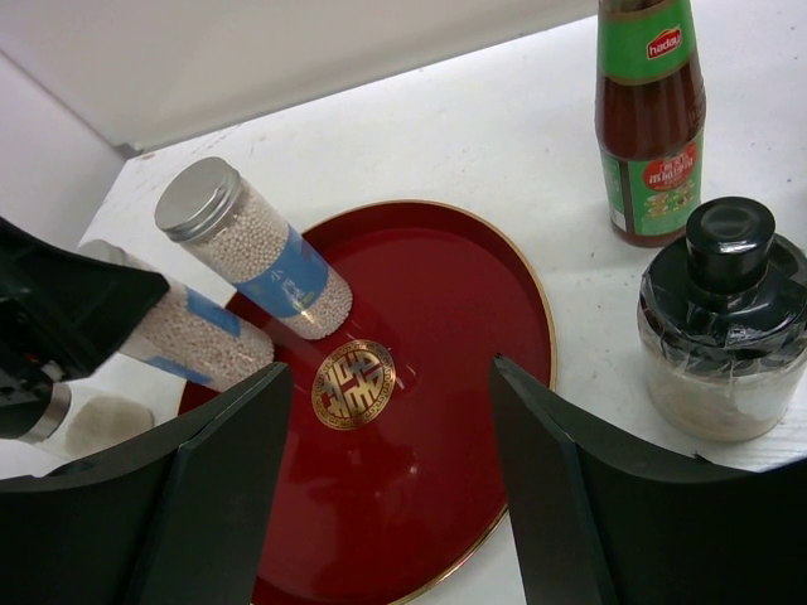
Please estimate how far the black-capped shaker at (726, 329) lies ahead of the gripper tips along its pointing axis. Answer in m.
0.022 metres
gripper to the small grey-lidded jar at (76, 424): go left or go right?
Left
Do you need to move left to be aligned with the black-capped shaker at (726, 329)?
No
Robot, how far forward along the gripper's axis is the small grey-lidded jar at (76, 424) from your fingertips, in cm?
9.8 centimetres
